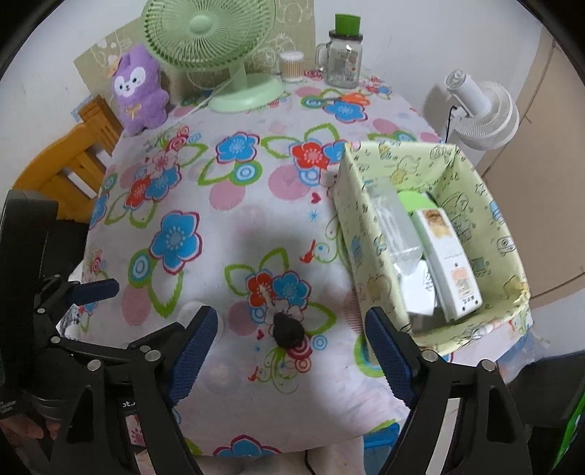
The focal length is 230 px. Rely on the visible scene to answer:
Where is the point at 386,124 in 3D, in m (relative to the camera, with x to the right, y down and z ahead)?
(0.180, -0.236, 0.349)

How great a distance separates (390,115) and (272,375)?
19.04 inches

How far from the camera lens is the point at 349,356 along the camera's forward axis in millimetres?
211

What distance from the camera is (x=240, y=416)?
18.9 cm

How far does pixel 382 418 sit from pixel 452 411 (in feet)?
0.289

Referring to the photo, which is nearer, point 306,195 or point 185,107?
point 306,195

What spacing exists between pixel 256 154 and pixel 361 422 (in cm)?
38.8

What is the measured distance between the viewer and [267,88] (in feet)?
1.273

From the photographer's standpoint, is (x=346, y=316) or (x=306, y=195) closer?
(x=346, y=316)

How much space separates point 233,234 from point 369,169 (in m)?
0.177

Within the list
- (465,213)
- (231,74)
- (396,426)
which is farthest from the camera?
(231,74)

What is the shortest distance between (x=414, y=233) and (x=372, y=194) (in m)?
0.057

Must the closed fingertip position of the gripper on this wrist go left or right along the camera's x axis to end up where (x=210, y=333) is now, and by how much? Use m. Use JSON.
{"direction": "left", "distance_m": 0.042}

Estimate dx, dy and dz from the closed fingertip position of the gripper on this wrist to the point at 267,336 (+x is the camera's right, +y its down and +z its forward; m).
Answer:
(-0.026, 0.055, 0.096)

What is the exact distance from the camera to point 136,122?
368mm

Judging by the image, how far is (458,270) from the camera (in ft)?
0.590

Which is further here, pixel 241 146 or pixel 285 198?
pixel 241 146

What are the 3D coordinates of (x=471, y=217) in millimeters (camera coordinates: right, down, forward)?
(204, -37, 192)

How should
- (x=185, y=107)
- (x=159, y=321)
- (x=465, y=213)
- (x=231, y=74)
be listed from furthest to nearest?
1. (x=185, y=107)
2. (x=231, y=74)
3. (x=159, y=321)
4. (x=465, y=213)

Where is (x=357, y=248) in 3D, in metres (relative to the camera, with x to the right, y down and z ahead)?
(0.061, -0.001, 0.203)

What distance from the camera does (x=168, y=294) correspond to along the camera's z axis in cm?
24.8

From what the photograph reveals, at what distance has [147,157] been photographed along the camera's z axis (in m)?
0.359

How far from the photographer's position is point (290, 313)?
9.18 inches

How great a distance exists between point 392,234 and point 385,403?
0.178 meters

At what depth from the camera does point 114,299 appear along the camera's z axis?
247mm

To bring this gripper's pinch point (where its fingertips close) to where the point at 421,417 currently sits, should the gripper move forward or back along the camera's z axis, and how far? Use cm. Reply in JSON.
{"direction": "back", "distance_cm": 8.5}

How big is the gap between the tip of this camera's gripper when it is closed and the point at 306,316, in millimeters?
108
